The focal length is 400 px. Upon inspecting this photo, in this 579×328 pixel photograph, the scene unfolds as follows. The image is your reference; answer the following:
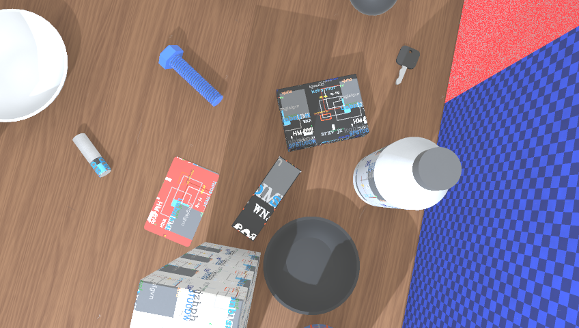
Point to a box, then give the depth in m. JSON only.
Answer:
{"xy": [322, 112], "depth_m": 0.418}

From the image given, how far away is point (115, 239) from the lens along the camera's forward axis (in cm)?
43.1

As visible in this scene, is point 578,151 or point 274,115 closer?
point 274,115

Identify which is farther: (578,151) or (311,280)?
(578,151)

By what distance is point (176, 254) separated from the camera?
1.413 feet

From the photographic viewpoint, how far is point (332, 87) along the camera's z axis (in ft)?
1.38

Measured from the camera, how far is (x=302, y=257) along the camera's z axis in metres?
0.43

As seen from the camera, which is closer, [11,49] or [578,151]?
[11,49]

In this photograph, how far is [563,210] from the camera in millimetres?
679

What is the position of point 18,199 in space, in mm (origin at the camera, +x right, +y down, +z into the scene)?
(-295, 38, 432)

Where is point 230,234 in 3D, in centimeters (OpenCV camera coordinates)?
(-6.4, 7.6, 43.4)

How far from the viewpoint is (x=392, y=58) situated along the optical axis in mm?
454

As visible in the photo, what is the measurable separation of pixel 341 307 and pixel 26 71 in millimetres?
432

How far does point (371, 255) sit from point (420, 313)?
0.87m

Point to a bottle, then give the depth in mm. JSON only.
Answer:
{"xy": [407, 174], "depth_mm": 297}

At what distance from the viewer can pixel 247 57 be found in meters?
0.45

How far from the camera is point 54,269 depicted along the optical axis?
42.7 cm

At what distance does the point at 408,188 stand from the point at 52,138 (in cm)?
38.0

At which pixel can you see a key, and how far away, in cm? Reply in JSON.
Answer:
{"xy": [406, 61], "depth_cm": 45.1}

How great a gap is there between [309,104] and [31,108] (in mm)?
300
